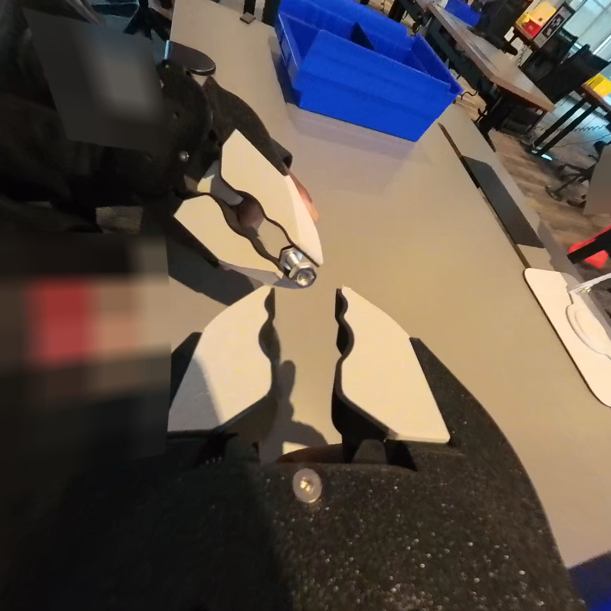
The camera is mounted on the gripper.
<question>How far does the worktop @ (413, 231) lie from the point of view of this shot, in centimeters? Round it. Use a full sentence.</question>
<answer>The depth at the worktop @ (413, 231) is 38 centimeters.</answer>
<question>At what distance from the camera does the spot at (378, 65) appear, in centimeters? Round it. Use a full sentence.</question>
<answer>The spot at (378, 65) has a depth from the camera of 38 centimeters.</answer>
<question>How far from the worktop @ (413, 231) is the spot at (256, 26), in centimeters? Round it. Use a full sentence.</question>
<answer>A string stretched from the spot at (256, 26) to the worktop @ (413, 231) would measure 55 centimeters.</answer>
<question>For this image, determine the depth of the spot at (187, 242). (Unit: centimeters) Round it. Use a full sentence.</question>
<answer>The camera is separated from the spot at (187, 242) by 17 centimeters.</answer>
